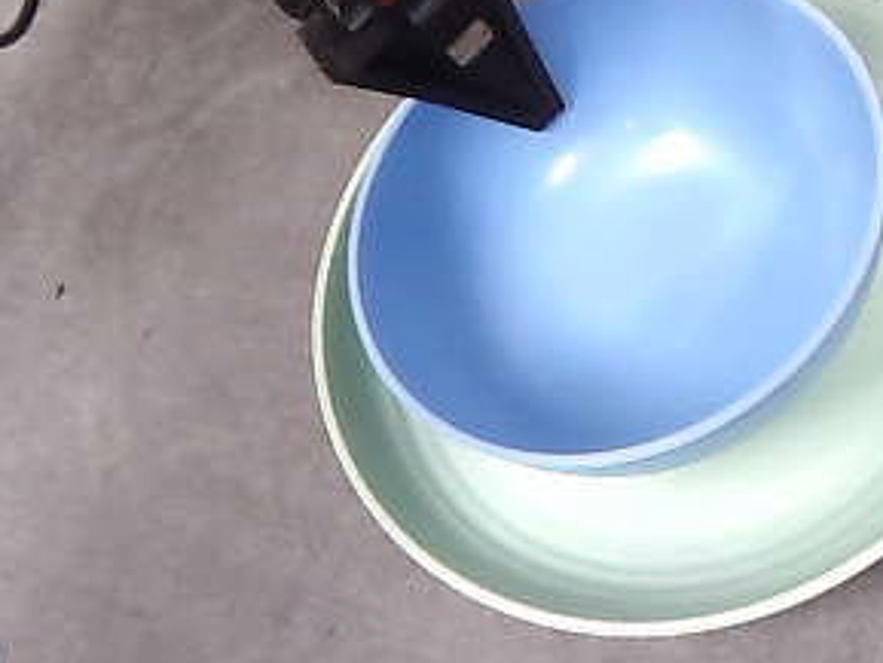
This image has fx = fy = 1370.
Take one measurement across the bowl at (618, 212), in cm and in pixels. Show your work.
Physical size ≈ 13.7 cm
Edges: (410, 405), (844, 42)
Apparent size = √((844 - 410)² + (405 - 42)²) = 566 px
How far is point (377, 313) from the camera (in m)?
0.354
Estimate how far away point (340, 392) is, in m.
0.385
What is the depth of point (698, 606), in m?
0.335
